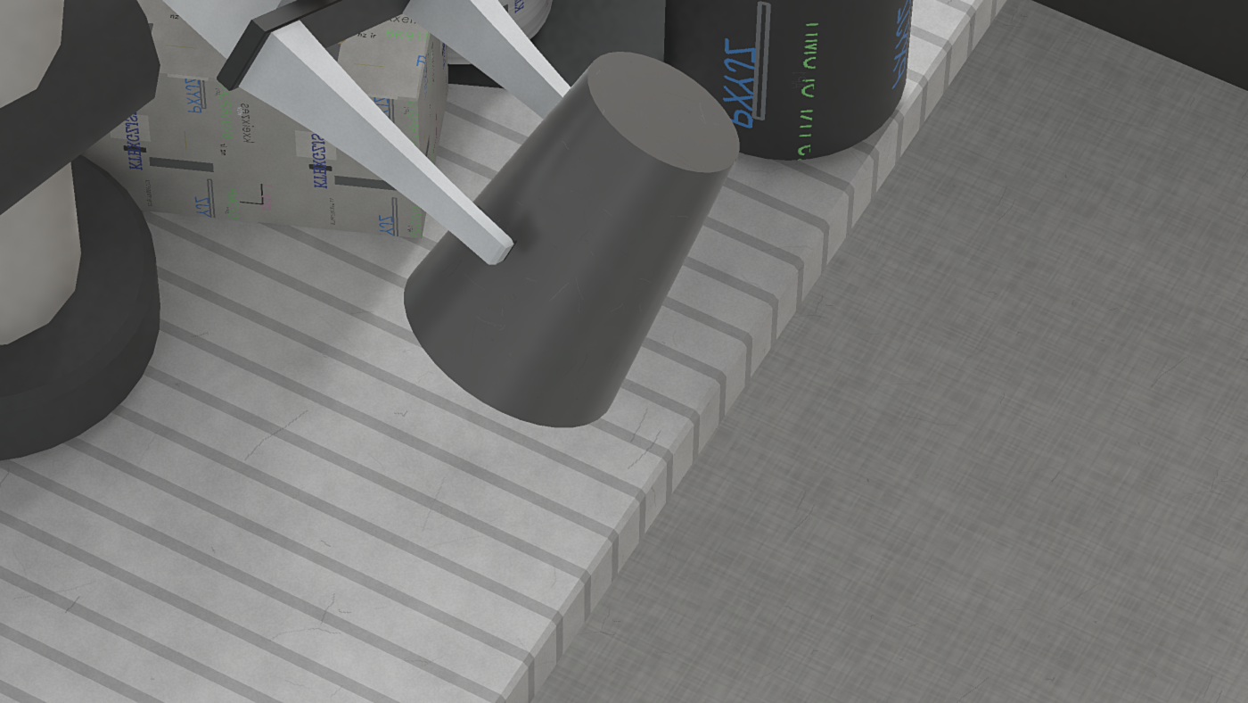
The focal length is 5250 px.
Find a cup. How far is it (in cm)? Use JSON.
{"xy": [578, 243], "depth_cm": 146.5}
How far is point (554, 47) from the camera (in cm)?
194.3
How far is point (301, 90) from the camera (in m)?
1.471
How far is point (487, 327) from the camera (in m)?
1.482
